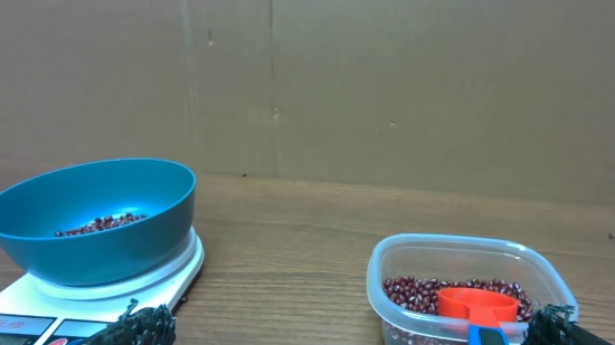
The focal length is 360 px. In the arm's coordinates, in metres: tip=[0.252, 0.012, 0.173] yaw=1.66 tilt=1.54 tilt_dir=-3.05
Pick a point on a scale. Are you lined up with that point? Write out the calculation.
Scale: at (50, 314)
Where the gripper would land if lowered vertically: below the image
Error right in the image ~ -0.249 m
Error up in the image ~ 0.157 m
Image right, in the arm's axes = (cos(yaw), sin(yaw)) = (cos(1.66), sin(1.66)) = (-0.089, 0.996)
Image up, in the arm's axes = (-sin(yaw), cos(yaw)) = (-0.996, -0.089)
Move = error right * image right + error up * image up = -0.249 * (-0.089, 0.996) + 0.157 * (-0.996, -0.089) = (-0.134, -0.262) m
Target = tip + move = (0.252, 0.012) + (-0.134, -0.262) = (0.118, -0.250) m
Distance to move = sqrt((-0.134)**2 + (-0.262)**2) = 0.294 m
Lined up (within 0.02 m)? 0.294 >= 0.02, so no
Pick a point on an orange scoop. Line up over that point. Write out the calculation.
Orange scoop: at (479, 309)
Where the gripper would land if lowered vertically: below the image
Error right in the image ~ 0.097 m
Error up in the image ~ 0.130 m
Image right, in the arm's axes = (cos(yaw), sin(yaw)) = (cos(1.66), sin(1.66)) = (-0.089, 0.996)
Image up, in the arm's axes = (-sin(yaw), cos(yaw)) = (-0.996, -0.089)
Move = error right * image right + error up * image up = 0.097 * (-0.089, 0.996) + 0.130 * (-0.996, -0.089) = (-0.138, 0.085) m
Target = tip + move = (0.252, 0.012) + (-0.138, 0.085) = (0.114, 0.097) m
Distance to move = sqrt((-0.138)**2 + 0.085**2) = 0.162 m
Already lined up (within 0.02 m)? 0.162 >= 0.02, so no
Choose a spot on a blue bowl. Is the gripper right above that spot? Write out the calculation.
Blue bowl: at (81, 192)
Where the gripper would land if lowered vertically: below the image
Error right in the image ~ -0.292 m
Error up in the image ~ 0.279 m
Image right, in the arm's axes = (cos(yaw), sin(yaw)) = (cos(1.66), sin(1.66)) = (-0.089, 0.996)
Image up, in the arm's axes = (-sin(yaw), cos(yaw)) = (-0.996, -0.089)
Move = error right * image right + error up * image up = -0.292 * (-0.089, 0.996) + 0.279 * (-0.996, -0.089) = (-0.252, -0.316) m
Target = tip + move = (0.252, 0.012) + (-0.252, -0.316) = (0.000, -0.304) m
Distance to move = sqrt((-0.252)**2 + (-0.316)**2) = 0.404 m
Lined up (within 0.02 m)? 0.404 >= 0.02, so no
